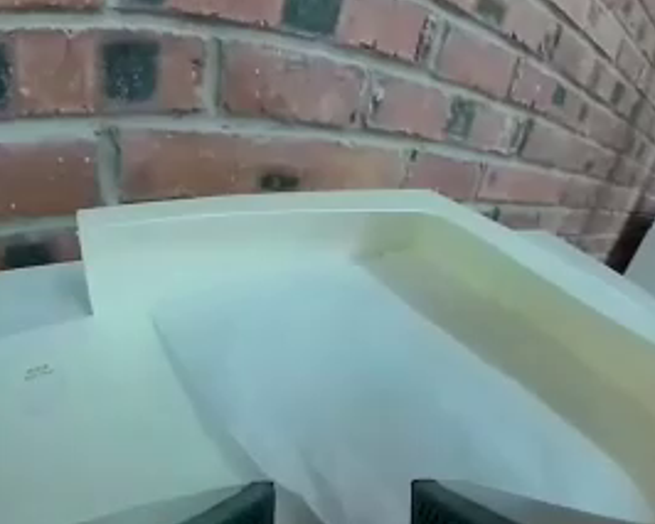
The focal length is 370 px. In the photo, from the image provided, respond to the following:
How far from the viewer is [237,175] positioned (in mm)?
257

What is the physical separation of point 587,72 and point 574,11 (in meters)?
0.096

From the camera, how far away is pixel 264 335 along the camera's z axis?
5.58 inches

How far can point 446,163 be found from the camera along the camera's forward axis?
0.359 metres

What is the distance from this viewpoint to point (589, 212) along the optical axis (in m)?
0.623

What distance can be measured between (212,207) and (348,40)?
6.40 inches

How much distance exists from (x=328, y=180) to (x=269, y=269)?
0.422 feet

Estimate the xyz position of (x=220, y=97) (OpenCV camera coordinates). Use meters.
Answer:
(-0.068, -0.106, 0.225)

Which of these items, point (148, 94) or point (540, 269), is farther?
point (148, 94)

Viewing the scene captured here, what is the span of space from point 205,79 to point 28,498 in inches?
8.97

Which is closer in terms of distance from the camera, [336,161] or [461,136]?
[336,161]

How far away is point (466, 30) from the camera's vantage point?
11.42 inches

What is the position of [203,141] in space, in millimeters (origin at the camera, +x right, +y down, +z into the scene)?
(-80, -79, 233)

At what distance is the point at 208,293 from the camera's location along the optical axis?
0.590ft

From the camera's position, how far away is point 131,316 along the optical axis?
16.7cm

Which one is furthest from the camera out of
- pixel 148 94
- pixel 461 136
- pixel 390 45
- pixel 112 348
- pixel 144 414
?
pixel 461 136

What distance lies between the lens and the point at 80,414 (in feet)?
0.386

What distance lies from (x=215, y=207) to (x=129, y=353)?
0.080 meters

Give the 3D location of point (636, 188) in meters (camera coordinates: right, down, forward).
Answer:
(0.713, -0.188, 0.715)

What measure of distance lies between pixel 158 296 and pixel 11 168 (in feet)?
0.402

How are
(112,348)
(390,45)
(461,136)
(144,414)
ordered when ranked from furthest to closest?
(461,136)
(390,45)
(112,348)
(144,414)

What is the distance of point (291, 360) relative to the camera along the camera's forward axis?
13.5 centimetres

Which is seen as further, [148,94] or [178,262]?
[148,94]
